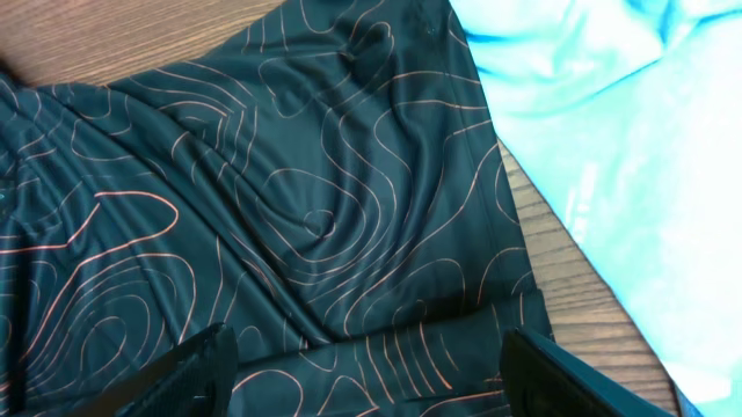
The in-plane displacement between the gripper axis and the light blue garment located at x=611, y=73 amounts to thirteen centimetres to the right and five centimetres up.
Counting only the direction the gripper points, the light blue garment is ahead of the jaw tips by fourteen centimetres.
